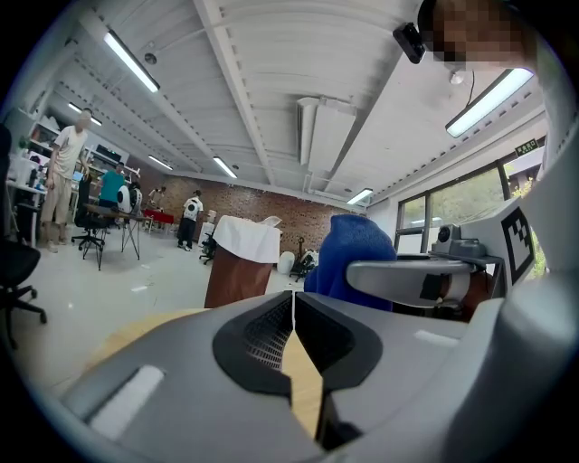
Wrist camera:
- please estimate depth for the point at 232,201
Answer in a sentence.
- The point at 232,201 sits 446.6 centimeters from the camera.
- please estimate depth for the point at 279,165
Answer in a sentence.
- The point at 279,165 sits 356.7 centimeters from the camera.
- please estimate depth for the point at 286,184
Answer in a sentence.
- The point at 286,184 sits 438.0 centimeters from the camera.
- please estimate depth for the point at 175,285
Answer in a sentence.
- The point at 175,285 sits 158.6 centimeters from the camera.
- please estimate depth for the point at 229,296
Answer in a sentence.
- The point at 229,296 sits 80.5 centimeters from the camera.
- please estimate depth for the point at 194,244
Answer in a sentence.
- The point at 194,244 sits 377.0 centimeters from the camera.
